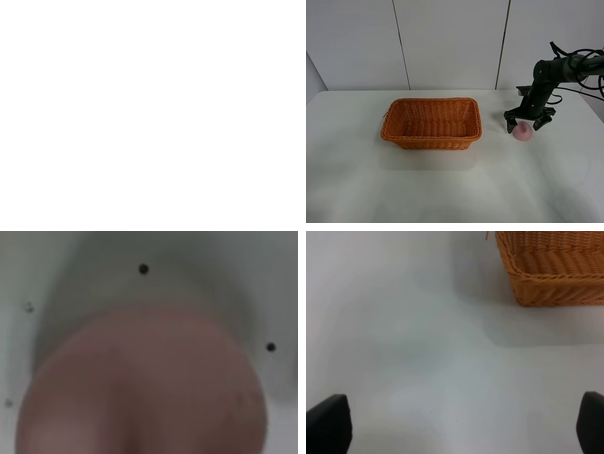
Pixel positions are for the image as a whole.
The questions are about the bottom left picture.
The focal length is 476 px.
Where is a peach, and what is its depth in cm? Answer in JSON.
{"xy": [143, 406], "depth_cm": 11.5}
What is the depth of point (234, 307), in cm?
13.5
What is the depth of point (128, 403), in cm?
11.5
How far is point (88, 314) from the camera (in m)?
0.136
